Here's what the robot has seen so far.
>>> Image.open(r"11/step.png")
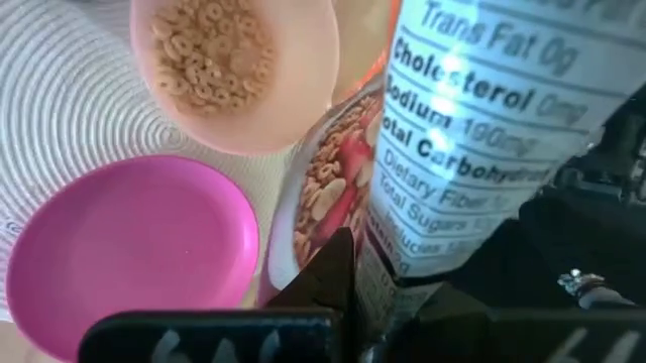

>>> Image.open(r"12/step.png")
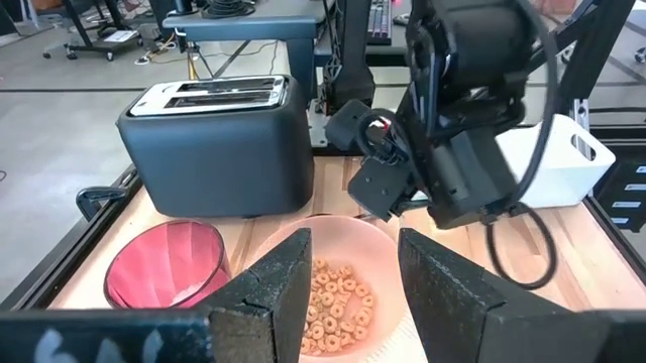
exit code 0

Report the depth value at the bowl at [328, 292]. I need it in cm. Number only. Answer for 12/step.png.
38.7
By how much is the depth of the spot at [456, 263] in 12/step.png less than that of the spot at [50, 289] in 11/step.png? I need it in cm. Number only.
17.2
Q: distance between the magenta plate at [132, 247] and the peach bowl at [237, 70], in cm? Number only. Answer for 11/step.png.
18.9
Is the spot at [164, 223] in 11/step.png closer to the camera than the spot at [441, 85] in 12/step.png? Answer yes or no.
No.
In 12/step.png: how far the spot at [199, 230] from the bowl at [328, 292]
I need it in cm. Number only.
17.6
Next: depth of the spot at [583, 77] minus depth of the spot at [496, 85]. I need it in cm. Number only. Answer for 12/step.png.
29.3
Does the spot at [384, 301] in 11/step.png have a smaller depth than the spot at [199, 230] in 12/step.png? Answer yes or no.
Yes.
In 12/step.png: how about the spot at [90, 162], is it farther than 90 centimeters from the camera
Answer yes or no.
Yes.
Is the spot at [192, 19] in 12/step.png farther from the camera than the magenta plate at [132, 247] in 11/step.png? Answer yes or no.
Yes.
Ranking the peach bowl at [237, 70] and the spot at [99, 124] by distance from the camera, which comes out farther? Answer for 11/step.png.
peach bowl at [237, 70]
